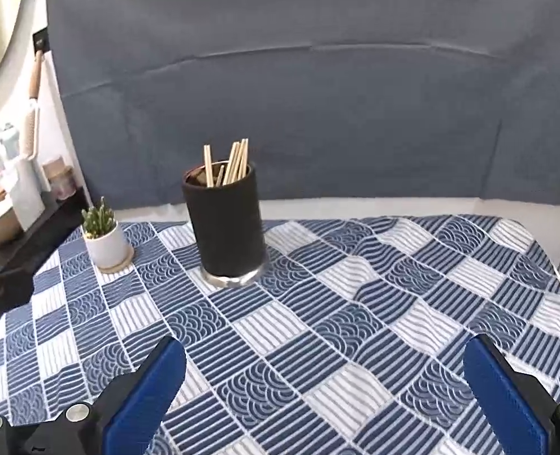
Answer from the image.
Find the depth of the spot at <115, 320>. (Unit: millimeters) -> Relative to the camera, the spot at <115, 320> sits at a depth of 477 mm.
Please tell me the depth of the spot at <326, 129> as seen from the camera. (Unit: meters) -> The distance between the lens and the spot at <326, 129> is 0.625 m.
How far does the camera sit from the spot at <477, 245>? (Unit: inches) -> In this image, the depth of the spot at <477, 245> is roughly 20.9 in.
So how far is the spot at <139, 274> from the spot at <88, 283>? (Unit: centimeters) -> The spot at <139, 274> and the spot at <88, 283> sit about 10.9 cm from each other.
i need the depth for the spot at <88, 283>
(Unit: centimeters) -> The camera sees the spot at <88, 283> at a depth of 56.2 cm.
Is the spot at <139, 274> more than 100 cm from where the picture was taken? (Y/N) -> N.
